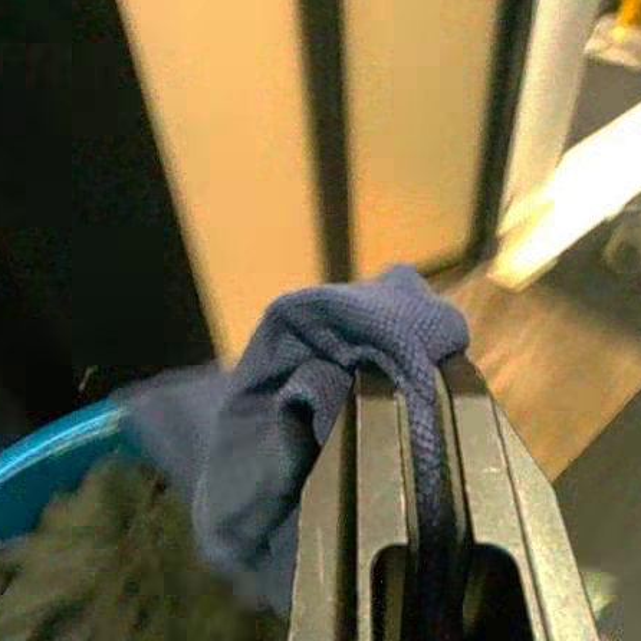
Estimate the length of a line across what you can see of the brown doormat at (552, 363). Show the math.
Actual size: about 36.3 cm
Endpoints: (467, 277), (609, 420)
Size in the image = sqrt((609 - 467)^2 + (420 - 277)^2) = 202 px
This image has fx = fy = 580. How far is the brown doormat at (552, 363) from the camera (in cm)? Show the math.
Distance from the camera = focal length * actual size / size in the image = 580 * 36.3 / 202 = 104.2 cm
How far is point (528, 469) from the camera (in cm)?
7.5
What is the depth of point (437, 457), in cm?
8.2
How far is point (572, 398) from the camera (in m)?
0.920
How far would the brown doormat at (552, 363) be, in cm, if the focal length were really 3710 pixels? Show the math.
Distance from the camera = focal length * actual size / size in the image = 3710 * 36.3 / 202 = 666.7 cm
